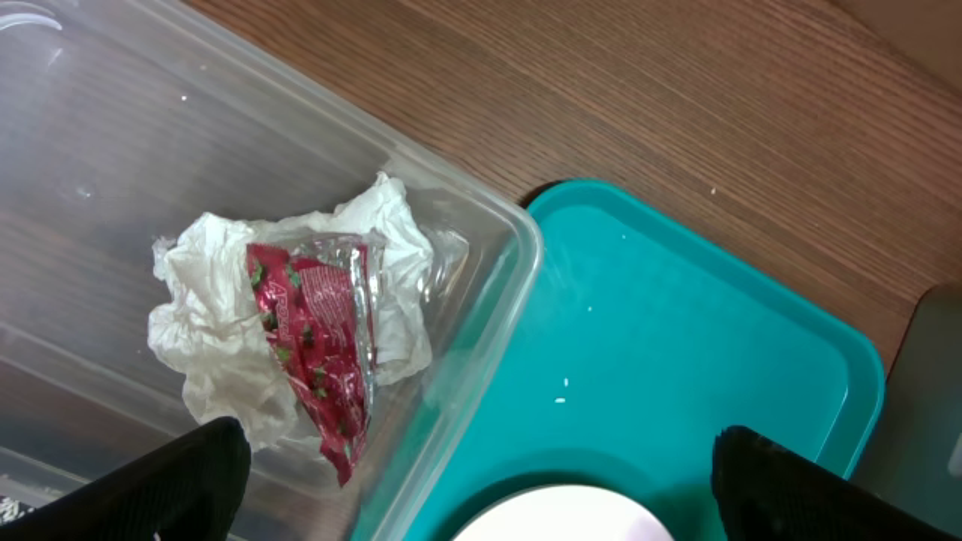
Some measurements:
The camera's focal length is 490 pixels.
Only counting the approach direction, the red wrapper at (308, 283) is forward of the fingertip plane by 139 millimetres.
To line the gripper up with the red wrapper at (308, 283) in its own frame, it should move 84 millimetres to the left and 37 millimetres down.
